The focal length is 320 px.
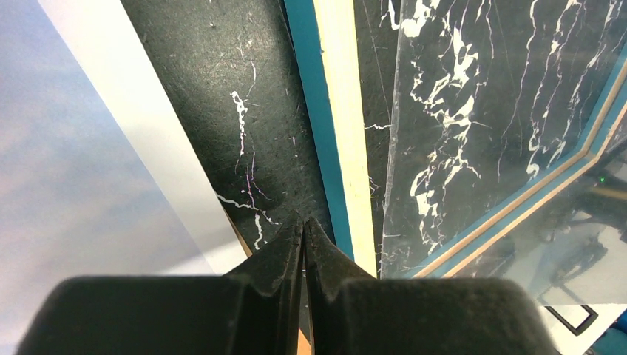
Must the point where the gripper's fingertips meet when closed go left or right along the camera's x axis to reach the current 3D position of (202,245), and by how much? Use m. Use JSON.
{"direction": "left", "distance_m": 0.043}

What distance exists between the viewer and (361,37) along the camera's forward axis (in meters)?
0.134

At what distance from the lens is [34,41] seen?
0.080 m

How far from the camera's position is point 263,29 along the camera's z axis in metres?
0.111

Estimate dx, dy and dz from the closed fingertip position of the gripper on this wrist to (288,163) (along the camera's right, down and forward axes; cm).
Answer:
(-0.6, -2.5, 0.0)

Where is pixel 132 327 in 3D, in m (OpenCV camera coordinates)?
(-0.017, 0.014, 0.030)

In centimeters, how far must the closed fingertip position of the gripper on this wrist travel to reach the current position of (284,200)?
1.6

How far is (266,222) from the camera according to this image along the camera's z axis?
0.529 feet

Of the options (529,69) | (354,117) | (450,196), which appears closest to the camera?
(354,117)

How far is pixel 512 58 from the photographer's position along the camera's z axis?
0.201 m

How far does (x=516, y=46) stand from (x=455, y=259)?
0.650ft

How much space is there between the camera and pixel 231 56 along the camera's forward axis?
0.363 feet

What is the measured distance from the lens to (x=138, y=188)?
11.1 cm

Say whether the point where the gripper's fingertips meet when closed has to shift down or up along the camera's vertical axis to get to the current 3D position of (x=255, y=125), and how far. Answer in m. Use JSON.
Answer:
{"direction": "up", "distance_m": 0.040}

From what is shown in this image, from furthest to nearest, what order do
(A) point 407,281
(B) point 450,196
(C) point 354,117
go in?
(B) point 450,196, (C) point 354,117, (A) point 407,281

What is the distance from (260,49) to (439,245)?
9.83 inches

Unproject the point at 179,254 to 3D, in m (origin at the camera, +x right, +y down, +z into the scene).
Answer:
(-0.055, 0.031, 0.136)

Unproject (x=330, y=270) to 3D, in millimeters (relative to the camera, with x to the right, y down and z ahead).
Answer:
(6, 23, 82)

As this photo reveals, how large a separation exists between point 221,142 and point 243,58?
3.3 centimetres

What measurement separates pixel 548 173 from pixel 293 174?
33.3cm

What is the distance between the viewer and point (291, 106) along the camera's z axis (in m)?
0.134

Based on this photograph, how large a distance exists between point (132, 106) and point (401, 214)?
0.608 ft

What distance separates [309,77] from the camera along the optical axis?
121 mm

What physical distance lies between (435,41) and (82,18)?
147 mm

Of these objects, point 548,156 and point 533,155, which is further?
point 548,156

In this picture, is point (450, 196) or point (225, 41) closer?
point (225, 41)

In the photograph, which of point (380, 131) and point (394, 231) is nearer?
point (380, 131)
